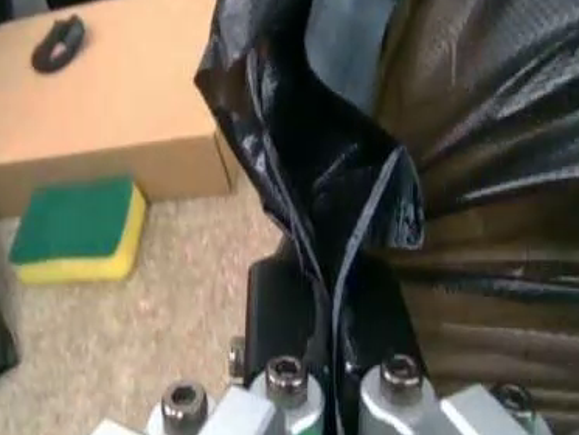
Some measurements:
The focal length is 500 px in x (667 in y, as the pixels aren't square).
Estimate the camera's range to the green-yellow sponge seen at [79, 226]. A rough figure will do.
about 43 centimeters
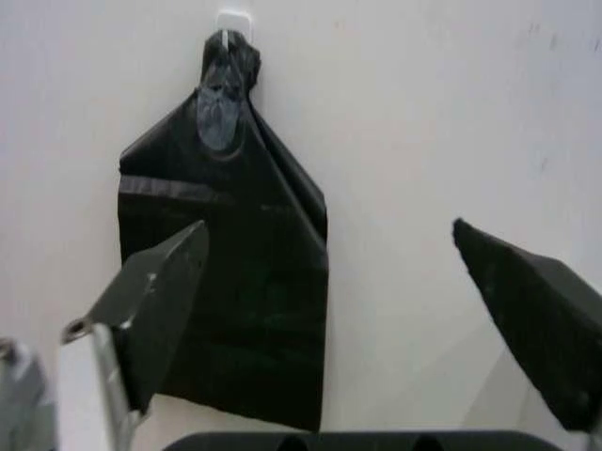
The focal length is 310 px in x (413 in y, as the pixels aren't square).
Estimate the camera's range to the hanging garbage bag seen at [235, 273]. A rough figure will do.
about 45 centimeters
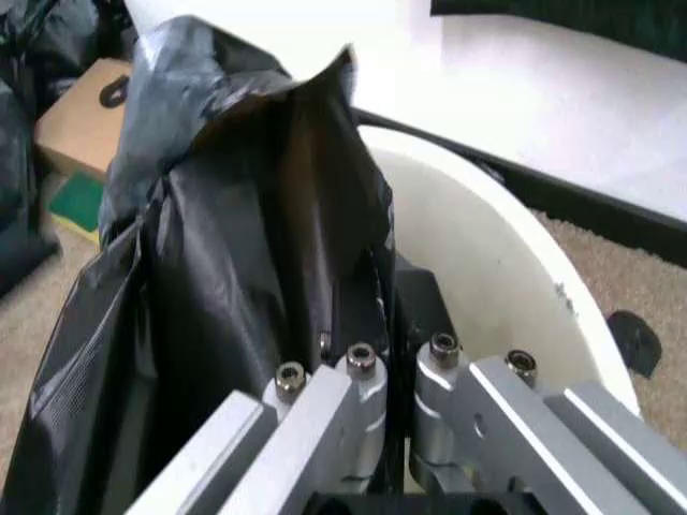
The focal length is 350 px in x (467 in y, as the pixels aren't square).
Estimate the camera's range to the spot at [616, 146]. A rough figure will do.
about 42 centimeters
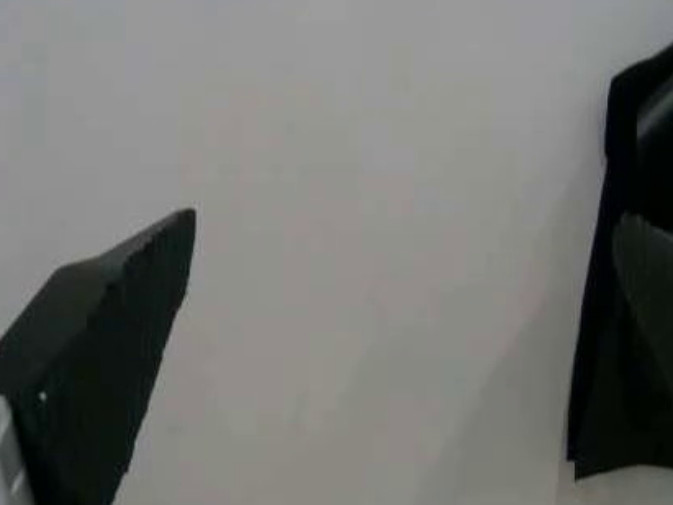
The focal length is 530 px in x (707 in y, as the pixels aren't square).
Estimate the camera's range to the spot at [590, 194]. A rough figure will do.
about 44 centimeters
